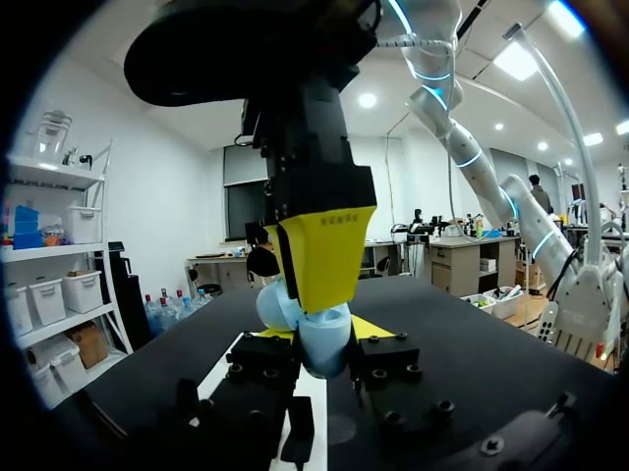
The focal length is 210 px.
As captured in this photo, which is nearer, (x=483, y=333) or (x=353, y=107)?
(x=483, y=333)

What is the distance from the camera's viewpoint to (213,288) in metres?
2.140

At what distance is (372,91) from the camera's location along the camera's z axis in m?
1.852

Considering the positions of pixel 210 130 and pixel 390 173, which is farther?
pixel 390 173

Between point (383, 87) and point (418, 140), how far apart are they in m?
1.250

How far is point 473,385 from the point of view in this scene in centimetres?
14.3

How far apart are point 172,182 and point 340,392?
2.864 meters

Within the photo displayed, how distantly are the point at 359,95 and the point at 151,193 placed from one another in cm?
262.0

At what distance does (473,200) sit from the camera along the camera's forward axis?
284.3 cm

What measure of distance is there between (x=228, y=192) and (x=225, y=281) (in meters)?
1.458

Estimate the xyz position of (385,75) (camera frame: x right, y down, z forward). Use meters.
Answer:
(0.622, -1.658, 1.523)

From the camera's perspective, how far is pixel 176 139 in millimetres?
2036

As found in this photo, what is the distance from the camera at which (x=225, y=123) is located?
2199 millimetres

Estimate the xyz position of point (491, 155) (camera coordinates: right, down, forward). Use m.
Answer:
(3.299, -1.653, 2.807)

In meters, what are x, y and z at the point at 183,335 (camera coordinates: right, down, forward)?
(-0.288, 0.196, 0.318)

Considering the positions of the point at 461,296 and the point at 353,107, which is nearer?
the point at 461,296

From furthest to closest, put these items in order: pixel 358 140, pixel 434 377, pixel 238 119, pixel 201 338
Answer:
pixel 358 140 → pixel 238 119 → pixel 201 338 → pixel 434 377

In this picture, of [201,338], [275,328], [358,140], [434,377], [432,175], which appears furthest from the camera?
[358,140]

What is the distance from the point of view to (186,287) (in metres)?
2.216

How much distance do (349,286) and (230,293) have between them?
2.237 feet

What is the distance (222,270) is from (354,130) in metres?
2.910

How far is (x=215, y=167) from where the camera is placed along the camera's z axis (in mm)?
3023

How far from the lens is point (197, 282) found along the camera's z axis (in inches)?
96.69
